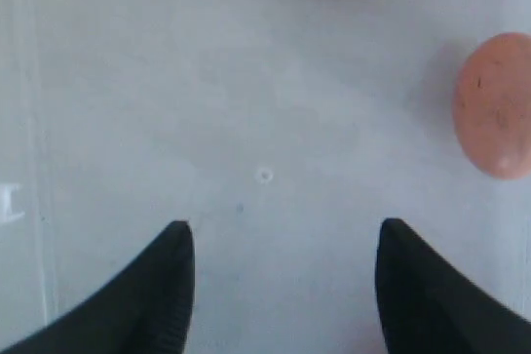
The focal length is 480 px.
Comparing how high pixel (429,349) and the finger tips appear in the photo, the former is lower.
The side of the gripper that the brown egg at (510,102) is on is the right.
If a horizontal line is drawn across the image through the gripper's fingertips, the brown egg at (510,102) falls above it.
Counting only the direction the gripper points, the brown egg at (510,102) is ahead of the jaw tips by 0.073 m.
